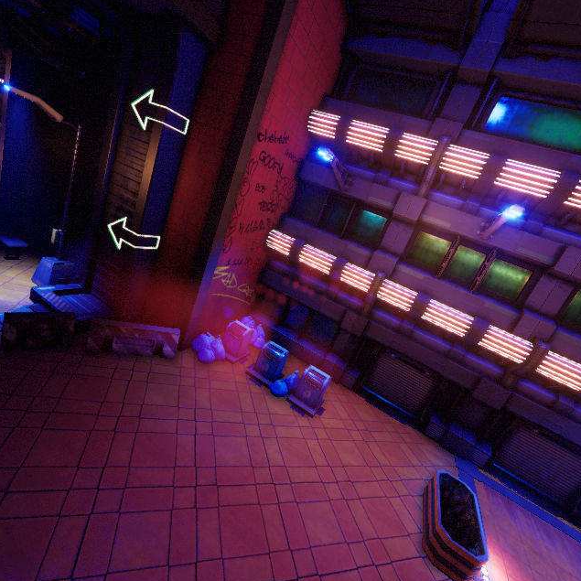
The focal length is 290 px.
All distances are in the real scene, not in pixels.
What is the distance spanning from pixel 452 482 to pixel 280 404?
5122 millimetres

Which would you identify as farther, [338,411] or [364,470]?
[338,411]

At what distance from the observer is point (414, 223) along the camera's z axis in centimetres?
1048

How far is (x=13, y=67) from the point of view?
11.5 meters

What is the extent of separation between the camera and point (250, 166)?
30.4 feet

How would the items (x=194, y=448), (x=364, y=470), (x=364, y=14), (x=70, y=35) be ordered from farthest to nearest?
(x=364, y=14)
(x=70, y=35)
(x=364, y=470)
(x=194, y=448)

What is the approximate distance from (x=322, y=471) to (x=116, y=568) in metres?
4.71

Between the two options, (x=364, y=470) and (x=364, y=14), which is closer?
(x=364, y=470)

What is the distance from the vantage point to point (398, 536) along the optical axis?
21.9 ft

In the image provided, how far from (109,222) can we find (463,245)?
1241 cm

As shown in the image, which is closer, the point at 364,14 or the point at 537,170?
the point at 537,170

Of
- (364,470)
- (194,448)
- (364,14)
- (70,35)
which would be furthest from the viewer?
(364,14)

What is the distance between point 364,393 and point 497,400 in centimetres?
449

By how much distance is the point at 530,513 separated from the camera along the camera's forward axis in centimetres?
900

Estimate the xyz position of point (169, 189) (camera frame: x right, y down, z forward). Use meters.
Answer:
(-3.98, -3.31, 9.64)

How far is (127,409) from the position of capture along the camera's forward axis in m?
7.18

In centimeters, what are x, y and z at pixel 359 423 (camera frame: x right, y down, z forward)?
(236, 457, 1008)

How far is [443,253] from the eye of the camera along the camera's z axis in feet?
34.9

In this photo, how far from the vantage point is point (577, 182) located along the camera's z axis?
793 centimetres

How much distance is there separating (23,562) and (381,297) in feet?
33.8

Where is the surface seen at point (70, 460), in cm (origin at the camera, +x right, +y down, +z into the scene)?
(-424, 329, 564)

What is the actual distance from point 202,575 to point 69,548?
2090 mm

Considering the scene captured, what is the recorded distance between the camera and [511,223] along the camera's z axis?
9.37 m
